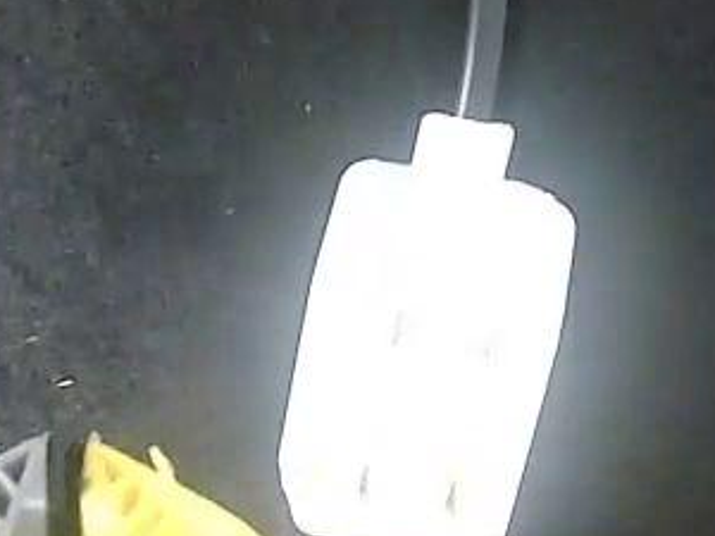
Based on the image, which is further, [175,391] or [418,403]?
[175,391]

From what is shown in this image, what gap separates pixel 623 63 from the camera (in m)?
0.150

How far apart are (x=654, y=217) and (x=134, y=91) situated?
0.237 feet

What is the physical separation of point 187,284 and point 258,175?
0.060 ft

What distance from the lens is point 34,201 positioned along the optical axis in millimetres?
143

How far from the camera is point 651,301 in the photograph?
6.31 inches

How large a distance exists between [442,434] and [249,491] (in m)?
0.042

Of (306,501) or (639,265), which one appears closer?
(306,501)

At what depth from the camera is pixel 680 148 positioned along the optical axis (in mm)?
154

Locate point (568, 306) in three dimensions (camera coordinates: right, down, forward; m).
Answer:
(0.029, 0.005, 0.159)

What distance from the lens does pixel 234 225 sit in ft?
0.485

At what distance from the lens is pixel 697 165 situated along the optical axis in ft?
0.510

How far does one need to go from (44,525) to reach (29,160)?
51 millimetres

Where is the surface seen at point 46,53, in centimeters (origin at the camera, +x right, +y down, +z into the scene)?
(-4.0, -2.8, 13.8)

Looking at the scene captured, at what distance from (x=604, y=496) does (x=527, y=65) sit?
0.065m

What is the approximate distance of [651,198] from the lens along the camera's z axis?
0.156 metres

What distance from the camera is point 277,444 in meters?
0.159

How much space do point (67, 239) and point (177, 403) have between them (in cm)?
2.9

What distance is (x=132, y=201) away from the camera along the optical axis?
145 millimetres

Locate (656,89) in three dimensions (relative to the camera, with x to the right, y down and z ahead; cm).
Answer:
(3.8, -2.3, 15.1)

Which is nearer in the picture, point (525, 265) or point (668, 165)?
point (525, 265)
